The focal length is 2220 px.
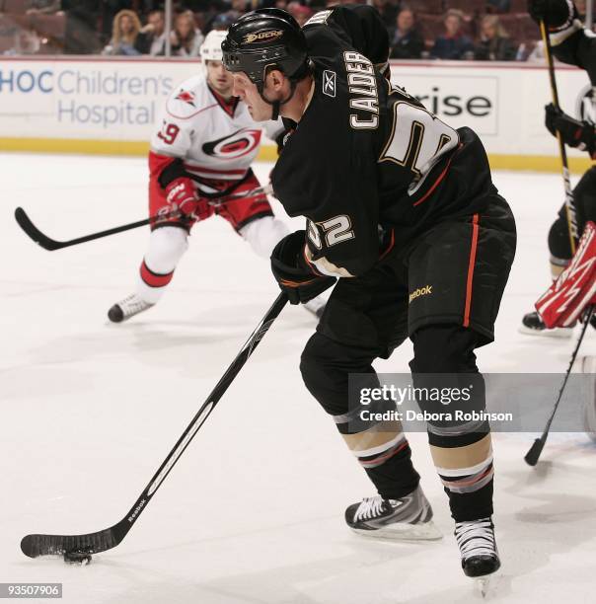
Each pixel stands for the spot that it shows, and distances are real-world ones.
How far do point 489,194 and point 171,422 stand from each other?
1961 millimetres

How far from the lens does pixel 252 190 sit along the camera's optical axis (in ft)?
26.5

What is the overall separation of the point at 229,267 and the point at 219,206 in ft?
7.00

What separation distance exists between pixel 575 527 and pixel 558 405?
3.32ft

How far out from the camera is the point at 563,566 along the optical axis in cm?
400

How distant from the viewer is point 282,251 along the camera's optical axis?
4.23 m

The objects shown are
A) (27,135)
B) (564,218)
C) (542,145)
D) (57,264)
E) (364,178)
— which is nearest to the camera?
(364,178)

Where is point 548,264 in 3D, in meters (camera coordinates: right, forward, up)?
(1.15, 10.18, 0.17)

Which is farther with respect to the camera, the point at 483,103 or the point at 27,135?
the point at 27,135

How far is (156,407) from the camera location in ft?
19.7

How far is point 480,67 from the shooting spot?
52.7 feet

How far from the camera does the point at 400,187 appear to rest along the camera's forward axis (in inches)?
148

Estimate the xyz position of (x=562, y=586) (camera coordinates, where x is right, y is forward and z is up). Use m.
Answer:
(0.46, 3.83, -0.49)

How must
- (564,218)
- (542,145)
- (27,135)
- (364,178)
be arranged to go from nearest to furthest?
(364,178), (564,218), (542,145), (27,135)

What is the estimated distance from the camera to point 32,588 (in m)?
3.81

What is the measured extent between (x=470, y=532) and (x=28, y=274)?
6.08 m

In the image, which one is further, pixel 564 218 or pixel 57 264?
pixel 57 264

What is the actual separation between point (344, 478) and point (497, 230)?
46.4 inches

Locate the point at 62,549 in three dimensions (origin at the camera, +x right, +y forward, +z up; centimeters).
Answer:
(-43, 404, -45)

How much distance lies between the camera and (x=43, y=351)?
720 centimetres

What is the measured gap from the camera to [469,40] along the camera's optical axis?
1639 cm

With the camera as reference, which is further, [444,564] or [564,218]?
[564,218]

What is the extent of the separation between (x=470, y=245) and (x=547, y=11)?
2.92 meters
